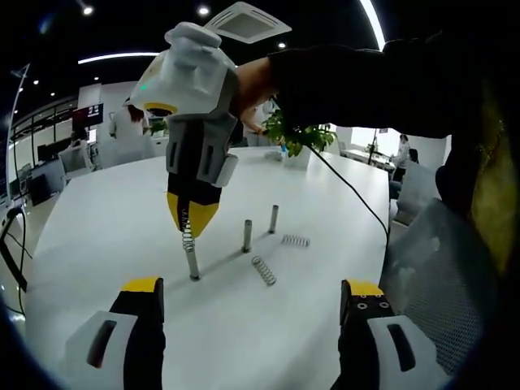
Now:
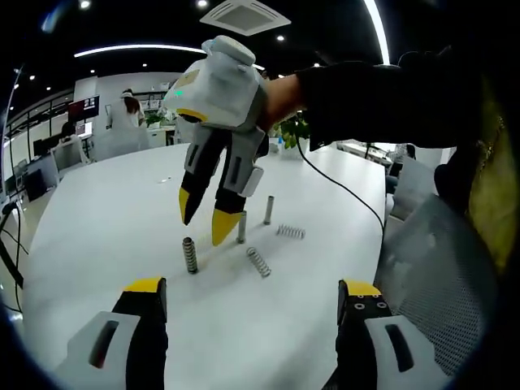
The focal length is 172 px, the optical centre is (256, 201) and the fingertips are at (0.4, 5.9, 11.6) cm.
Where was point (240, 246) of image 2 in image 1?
[246, 255]
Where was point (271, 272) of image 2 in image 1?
[277, 280]
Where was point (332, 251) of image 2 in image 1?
[337, 258]
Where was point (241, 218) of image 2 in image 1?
[246, 226]
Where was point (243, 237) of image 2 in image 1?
[248, 246]
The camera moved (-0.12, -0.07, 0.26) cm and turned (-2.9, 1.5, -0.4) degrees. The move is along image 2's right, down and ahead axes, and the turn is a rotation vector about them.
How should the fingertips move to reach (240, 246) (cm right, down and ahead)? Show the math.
Same point in image 1: (246, 255)
Lens distortion: small
Without the rotation = (246, 255) rotated by (2.9, -1.5, 0.4) degrees = (241, 246)
Disparity in x = 241 - 240 = 1 px, too small to triangulate
Estimated depth ≈ 27.5 cm
Right of the camera ≈ -2.5 cm
Down from the camera ≈ 7.4 cm
From the fingertips = (right, down, depth) - fingertips = (-2.5, 7.4, 27.5) - (0.4, 5.9, 11.6) = (-2.9, 1.5, 15.9) cm
Between the fingers? no
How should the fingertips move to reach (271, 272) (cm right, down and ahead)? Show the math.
Same point in image 1: (277, 280)
Lens distortion: small
Without the rotation = (277, 280) rotated by (2.9, -1.5, 0.4) degrees = (272, 270)
Disparity in y = 270 - 272 = -2 px, too small to triangulate
Estimated depth ≈ 23.3 cm
Right of the camera ≈ 2.3 cm
Down from the camera ≈ 10.2 cm
From the fingertips = (right, down, depth) - fingertips = (2.3, 10.2, 23.3) - (0.4, 5.9, 11.6) = (1.9, 4.3, 11.7) cm
Between the fingers? no
